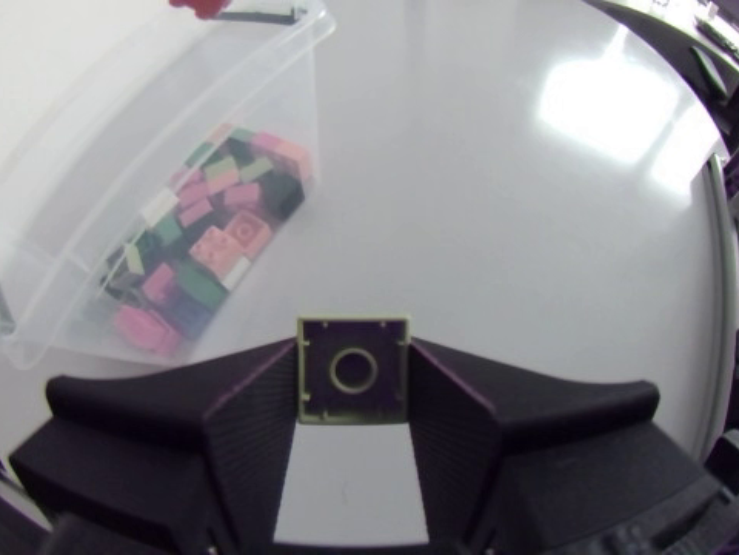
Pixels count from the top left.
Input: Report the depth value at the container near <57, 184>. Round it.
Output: 0.20 meters.
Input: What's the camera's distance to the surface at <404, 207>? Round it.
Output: 0.32 meters.
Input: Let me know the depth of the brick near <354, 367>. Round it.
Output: 0.09 meters.
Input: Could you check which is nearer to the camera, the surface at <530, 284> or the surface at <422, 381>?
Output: The surface at <422, 381>.
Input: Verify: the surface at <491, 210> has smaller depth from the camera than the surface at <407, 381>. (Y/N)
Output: N.
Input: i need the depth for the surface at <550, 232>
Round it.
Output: 0.30 meters.
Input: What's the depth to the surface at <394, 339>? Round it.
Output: 0.10 meters.
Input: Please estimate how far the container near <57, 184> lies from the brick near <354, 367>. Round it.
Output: 0.30 meters.
